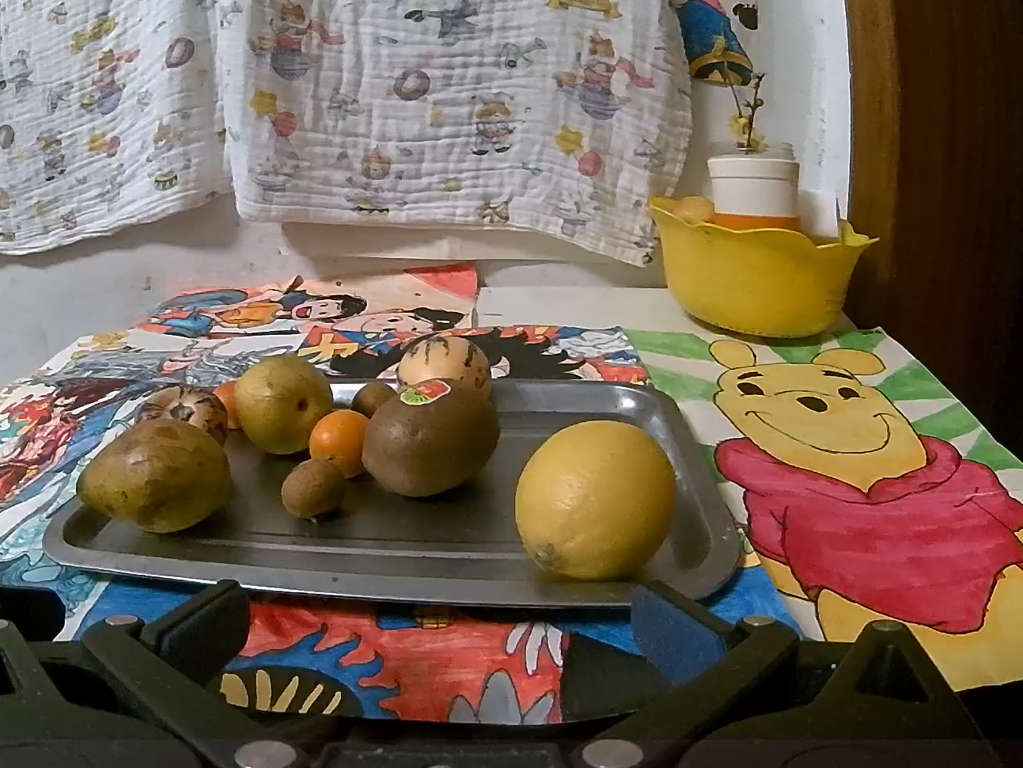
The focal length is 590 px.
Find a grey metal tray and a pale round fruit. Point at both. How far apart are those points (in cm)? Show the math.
Grey metal tray: pixel (448, 549), depth ≈ 24.0 cm
Pale round fruit: pixel (593, 510), depth ≈ 18.1 cm
Offset across the image ≈ 5.0 cm
Depth offset = 24.0 - 18.1 = 5.9 cm
Total distance = √(offset across the image² + depth offset²) = √(5.0² + 5.9²) = 7.7 cm
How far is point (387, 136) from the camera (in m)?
0.533
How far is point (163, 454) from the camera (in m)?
0.234
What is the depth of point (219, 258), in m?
0.642
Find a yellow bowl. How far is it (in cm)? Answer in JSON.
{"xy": [743, 281], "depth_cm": 40.8}
